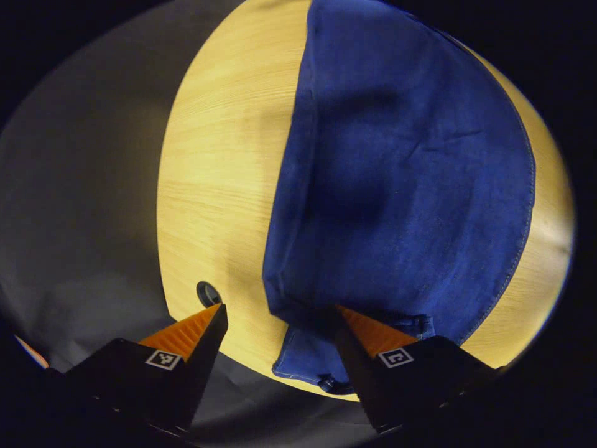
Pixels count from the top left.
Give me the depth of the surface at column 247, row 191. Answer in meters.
Approximately 0.193 m
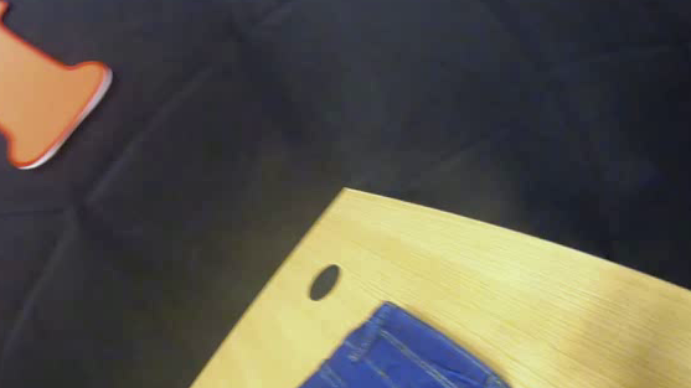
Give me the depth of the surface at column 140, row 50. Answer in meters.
Approximately 0.460 m
